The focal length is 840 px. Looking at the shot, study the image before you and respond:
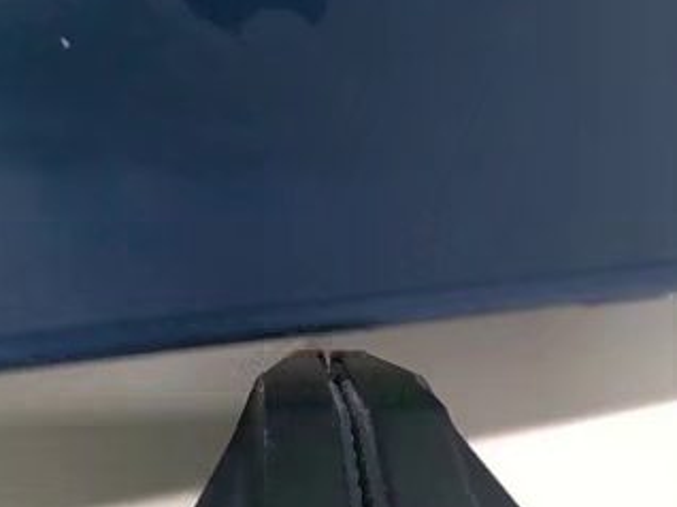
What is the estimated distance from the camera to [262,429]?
0.237 ft

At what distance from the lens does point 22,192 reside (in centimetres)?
8.2

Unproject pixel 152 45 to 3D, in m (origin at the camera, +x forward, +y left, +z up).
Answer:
(0.094, 0.021, 0.023)

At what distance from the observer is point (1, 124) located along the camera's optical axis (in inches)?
3.30

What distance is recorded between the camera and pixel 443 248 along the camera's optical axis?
0.10 m

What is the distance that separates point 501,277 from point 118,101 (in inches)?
1.98

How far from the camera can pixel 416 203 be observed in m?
0.10

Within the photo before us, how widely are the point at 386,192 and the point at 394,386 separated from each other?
1.04 inches

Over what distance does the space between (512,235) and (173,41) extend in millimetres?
47

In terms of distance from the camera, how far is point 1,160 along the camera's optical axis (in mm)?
82

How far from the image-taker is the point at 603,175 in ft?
0.38

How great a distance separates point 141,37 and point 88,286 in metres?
0.03

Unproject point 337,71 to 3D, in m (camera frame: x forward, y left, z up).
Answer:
(0.099, 0.000, 0.021)

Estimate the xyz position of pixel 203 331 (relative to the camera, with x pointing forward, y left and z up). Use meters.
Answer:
(0.092, 0.015, -0.009)

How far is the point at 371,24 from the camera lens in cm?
10.3

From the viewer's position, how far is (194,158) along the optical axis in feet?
0.29
